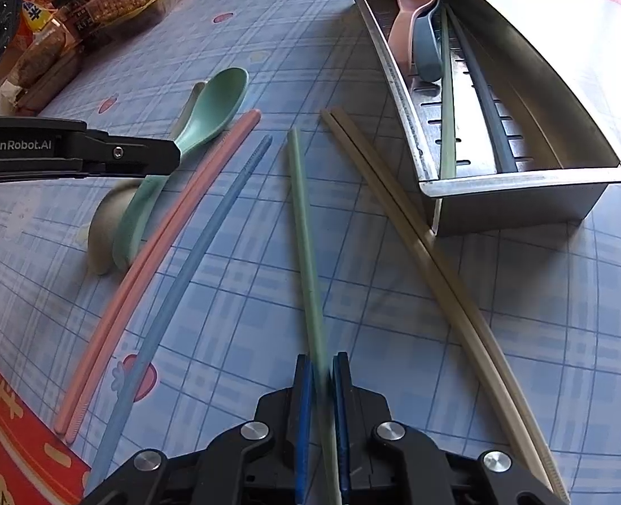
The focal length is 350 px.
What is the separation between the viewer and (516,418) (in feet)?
0.32

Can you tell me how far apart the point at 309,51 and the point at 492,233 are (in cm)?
19.7

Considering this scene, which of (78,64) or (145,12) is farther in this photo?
(78,64)

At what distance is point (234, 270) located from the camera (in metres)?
0.16

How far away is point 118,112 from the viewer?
276 millimetres

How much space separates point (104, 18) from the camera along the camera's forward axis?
0.35 m

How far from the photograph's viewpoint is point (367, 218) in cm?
15.6

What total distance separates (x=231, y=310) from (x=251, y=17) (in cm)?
31.7

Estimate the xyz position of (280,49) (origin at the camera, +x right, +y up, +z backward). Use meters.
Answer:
(-0.025, 0.166, -0.250)

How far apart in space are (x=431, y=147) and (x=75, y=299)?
225 millimetres

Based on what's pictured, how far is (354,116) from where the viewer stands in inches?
7.51

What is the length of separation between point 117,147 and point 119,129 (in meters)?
0.16

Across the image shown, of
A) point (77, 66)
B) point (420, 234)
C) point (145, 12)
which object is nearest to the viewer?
point (420, 234)

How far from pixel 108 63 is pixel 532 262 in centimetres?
52.2

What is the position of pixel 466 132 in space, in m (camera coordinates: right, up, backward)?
(0.083, 0.066, -0.166)

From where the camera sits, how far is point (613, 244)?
0.12m

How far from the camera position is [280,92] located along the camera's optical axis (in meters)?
0.22

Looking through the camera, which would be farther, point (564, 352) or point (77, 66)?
point (77, 66)

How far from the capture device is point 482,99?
0.17m

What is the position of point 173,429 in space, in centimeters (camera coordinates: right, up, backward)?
(-6.2, -7.7, -13.1)

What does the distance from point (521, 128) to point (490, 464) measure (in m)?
0.17

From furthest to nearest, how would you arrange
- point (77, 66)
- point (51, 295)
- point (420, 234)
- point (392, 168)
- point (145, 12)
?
1. point (77, 66)
2. point (145, 12)
3. point (51, 295)
4. point (392, 168)
5. point (420, 234)

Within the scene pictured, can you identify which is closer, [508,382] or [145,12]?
[508,382]
